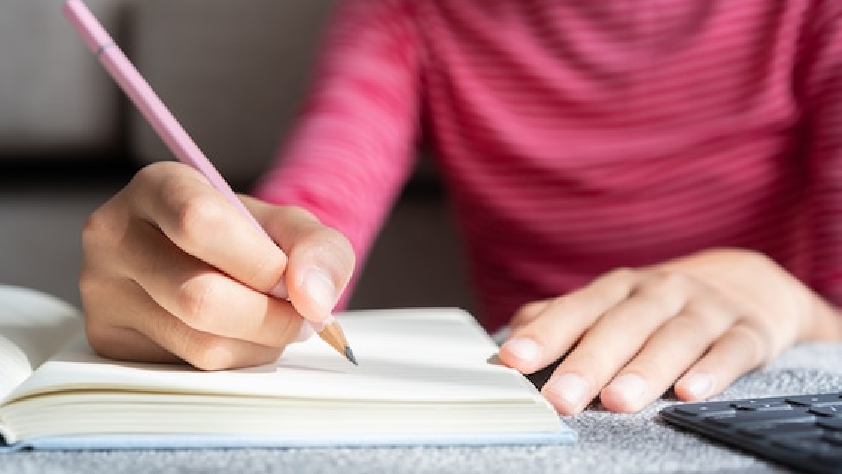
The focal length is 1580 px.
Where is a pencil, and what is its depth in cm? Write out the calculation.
Position in the image: (173, 134)
Edges: (69, 0), (358, 364)
Apparent size = √((358 - 69)² + (364 - 0)²) = 465 px
Real size ≈ 15.5 cm
Depth = focal length × real size / apparent size = 1580 × 15.5 / 465 = 52.7 cm
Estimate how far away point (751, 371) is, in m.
0.573
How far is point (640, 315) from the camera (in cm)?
56.0
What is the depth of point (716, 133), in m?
0.785
